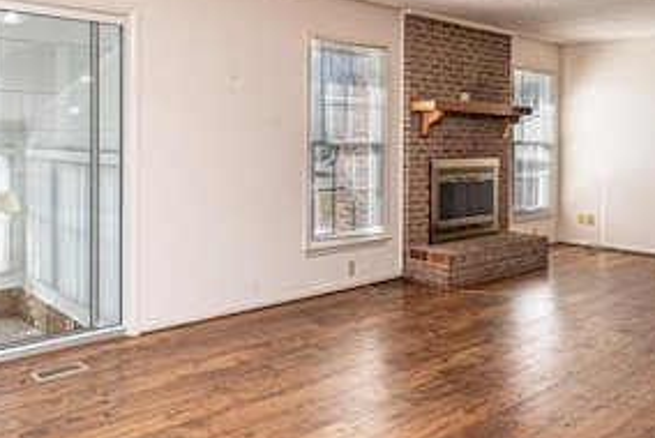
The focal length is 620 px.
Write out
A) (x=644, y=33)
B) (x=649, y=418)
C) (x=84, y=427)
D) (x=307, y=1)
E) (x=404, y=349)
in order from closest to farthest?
(x=84, y=427) → (x=649, y=418) → (x=404, y=349) → (x=307, y=1) → (x=644, y=33)

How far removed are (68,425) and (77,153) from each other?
66.8 inches

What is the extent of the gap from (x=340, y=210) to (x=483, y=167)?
200 cm

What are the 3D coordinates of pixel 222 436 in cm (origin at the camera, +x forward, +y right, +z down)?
(273, -47, 92)

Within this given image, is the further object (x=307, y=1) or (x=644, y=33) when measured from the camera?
(x=644, y=33)

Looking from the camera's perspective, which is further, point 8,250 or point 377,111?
point 377,111

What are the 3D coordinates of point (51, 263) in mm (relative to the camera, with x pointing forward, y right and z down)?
(3668, -1725, 283)

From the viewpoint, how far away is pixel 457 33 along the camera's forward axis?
20.8 feet

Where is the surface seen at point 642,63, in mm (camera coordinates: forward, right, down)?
(7545, 3392, -1791)

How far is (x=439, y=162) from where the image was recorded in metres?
6.21

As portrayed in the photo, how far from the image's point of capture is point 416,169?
19.5 feet

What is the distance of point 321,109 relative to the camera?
518 centimetres

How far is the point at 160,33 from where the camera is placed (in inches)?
149

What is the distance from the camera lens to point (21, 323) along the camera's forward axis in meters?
3.63

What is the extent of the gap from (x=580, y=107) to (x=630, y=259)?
6.14 ft

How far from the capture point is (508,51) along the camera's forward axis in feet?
23.1

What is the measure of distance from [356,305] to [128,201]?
79.8 inches

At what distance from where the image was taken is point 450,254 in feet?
18.7

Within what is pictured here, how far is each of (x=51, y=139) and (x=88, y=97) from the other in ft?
1.18

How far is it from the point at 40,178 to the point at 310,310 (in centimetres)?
221

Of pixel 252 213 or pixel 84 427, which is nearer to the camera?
pixel 84 427

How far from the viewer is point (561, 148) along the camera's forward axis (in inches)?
326

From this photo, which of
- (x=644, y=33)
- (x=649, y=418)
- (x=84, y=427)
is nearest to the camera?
(x=84, y=427)
